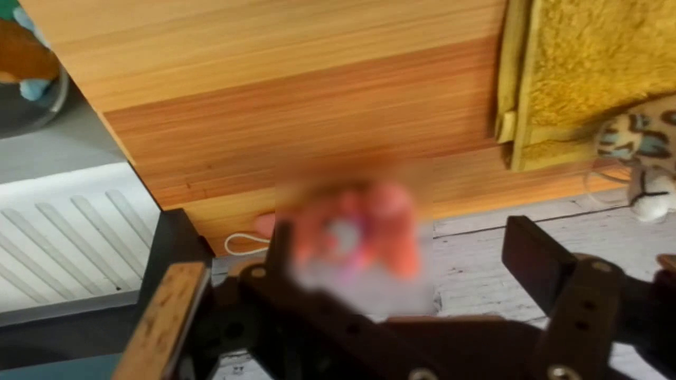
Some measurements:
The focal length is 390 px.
Hey, which is nearer the camera, the wood-grain panel at x=470, y=269 or the yellow towel at x=602, y=53?

The yellow towel.

what depth is the leopard-print plush toy at x=641, y=139 at

5.8 in.

10 in: is the butcher-block table at x=296, y=69 farther than that from the camera?

Nope.

Any idea how far the leopard-print plush toy at x=641, y=139 is from the butcher-block table at x=296, y=69?

5.3 in.

Which of the two, point x=149, y=182 or point x=518, y=21, is further from the camera?

Point x=149, y=182.

Find the depth of point x=639, y=124.

5.8 in.

Work out which of point x=428, y=47 and point x=200, y=217 is closer to the camera.

Point x=428, y=47.

